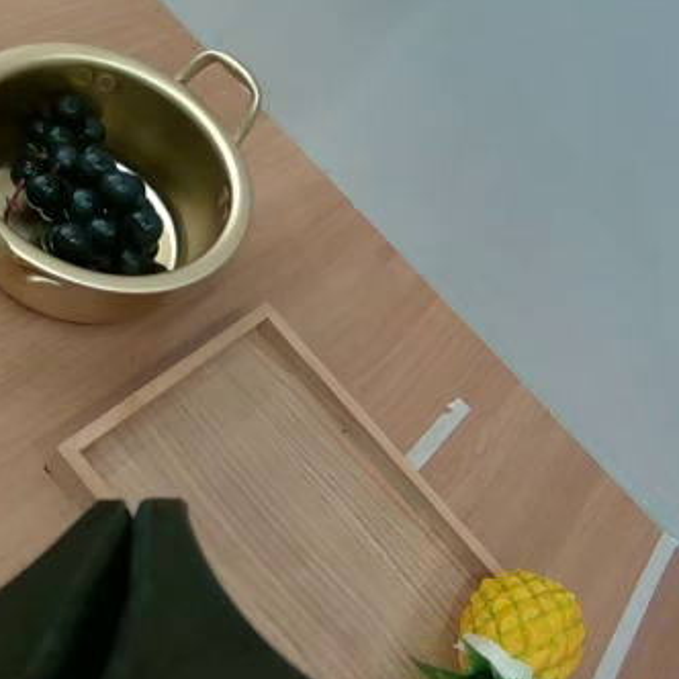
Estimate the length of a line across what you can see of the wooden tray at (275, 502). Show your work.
Physical size ~ 19.3 cm
Edge pixels: (161, 377), (410, 657)
Apparent size = sqrt((410 - 161)**2 + (657 - 377)**2) = 375 px
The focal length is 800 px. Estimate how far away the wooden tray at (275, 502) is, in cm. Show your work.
Distance = focal length * physical size / apparent size = 800 * 19.3 / 375 = 41.2 cm
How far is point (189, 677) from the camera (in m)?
0.064
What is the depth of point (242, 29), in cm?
57.7
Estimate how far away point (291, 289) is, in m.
0.516
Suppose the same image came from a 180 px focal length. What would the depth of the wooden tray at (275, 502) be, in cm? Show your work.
Distance = focal length * physical size / apparent size = 180 * 19.3 / 375 = 9.3 cm
